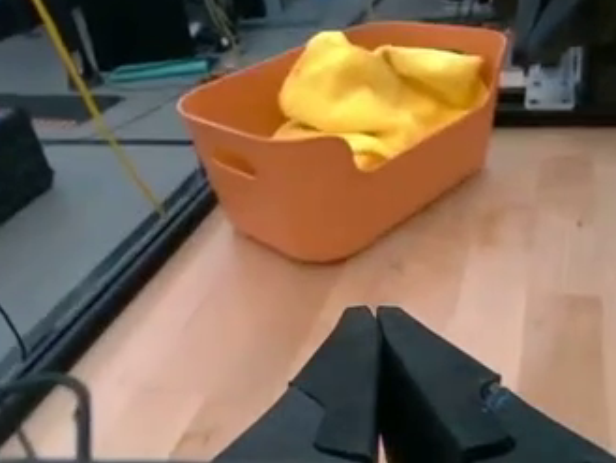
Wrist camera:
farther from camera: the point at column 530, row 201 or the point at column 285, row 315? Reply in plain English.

The point at column 530, row 201 is the farther one.

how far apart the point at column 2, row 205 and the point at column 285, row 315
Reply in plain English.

My estimate is 267.2 centimeters.

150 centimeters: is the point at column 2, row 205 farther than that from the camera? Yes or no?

yes

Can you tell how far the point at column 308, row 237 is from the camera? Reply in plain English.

Maybe 47.4 centimeters.

